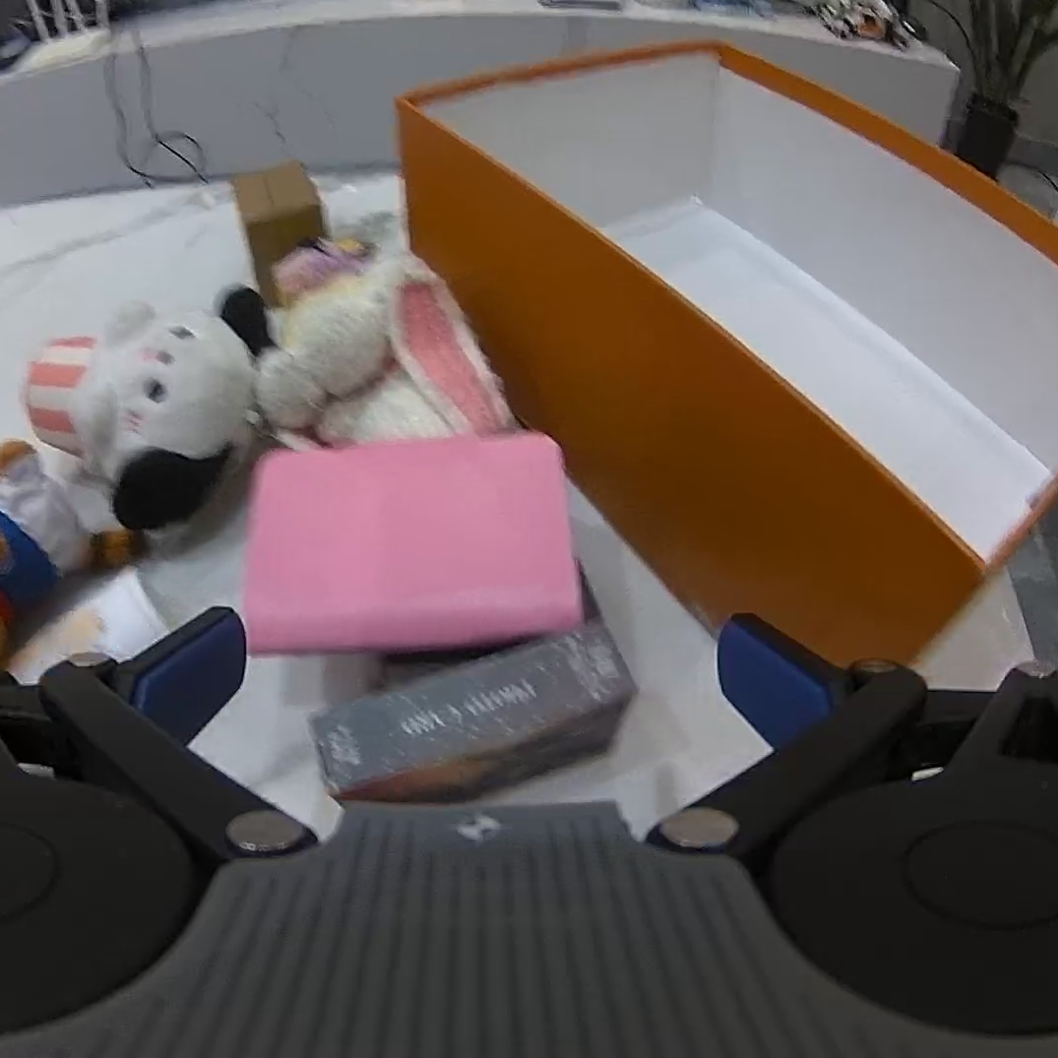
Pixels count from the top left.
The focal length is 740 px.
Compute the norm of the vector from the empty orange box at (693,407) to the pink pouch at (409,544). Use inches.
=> 3.7 inches.
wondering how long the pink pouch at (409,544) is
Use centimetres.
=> 10.0 centimetres.
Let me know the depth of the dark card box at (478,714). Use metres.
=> 0.183 metres.
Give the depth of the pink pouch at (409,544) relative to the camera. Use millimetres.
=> 220 millimetres.
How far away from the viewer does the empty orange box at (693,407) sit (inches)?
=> 8.3 inches.
